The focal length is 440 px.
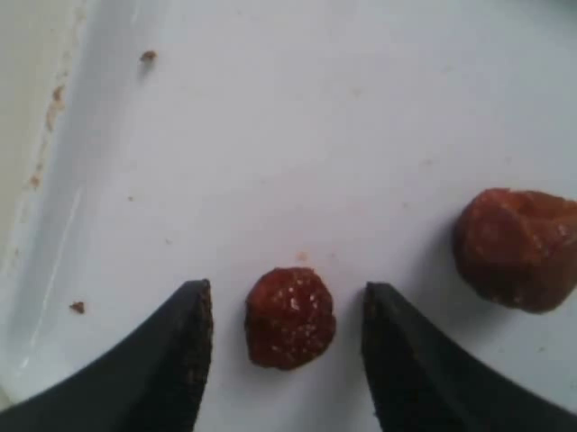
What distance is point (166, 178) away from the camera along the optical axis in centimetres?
12.5

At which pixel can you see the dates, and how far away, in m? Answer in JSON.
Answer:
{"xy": [290, 317], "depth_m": 0.111}

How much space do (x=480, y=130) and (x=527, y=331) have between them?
0.056m

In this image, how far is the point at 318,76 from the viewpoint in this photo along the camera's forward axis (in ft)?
0.365

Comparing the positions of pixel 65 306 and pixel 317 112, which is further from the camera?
pixel 65 306

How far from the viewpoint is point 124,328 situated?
141 mm

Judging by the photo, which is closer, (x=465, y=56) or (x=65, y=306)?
(x=465, y=56)

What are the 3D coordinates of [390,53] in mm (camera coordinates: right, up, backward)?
(25, 34, -108)

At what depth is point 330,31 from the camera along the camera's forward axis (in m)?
0.108

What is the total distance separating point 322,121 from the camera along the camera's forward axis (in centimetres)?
11.4

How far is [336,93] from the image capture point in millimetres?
112

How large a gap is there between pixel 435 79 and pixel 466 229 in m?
0.037

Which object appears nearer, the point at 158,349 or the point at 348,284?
the point at 158,349

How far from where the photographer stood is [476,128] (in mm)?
109

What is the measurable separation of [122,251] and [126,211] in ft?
0.043

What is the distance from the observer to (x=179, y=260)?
131 mm

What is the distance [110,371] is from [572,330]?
113 mm

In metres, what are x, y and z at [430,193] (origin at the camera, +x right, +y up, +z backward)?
(0.037, 0.001, -0.114)
